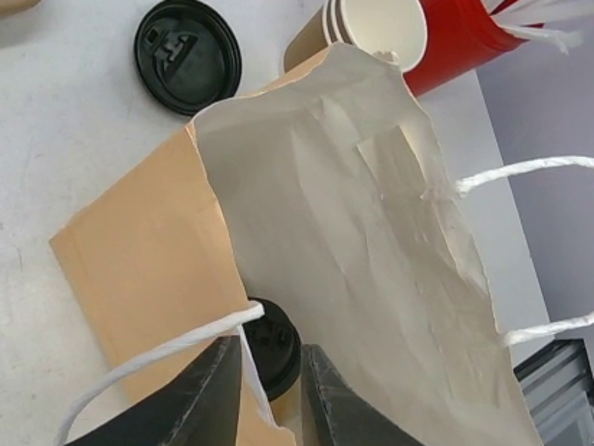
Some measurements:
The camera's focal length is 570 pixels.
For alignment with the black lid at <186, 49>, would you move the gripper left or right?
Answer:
Left, no doubt.
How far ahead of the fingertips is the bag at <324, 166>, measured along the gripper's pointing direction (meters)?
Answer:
Approx. 0.172m.
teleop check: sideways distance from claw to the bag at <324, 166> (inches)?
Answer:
Roughly 0.9in to the right.
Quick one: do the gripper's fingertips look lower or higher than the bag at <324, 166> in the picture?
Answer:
The gripper's fingertips are lower in the picture.
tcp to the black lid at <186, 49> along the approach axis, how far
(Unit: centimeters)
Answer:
Around 36.2cm forward.
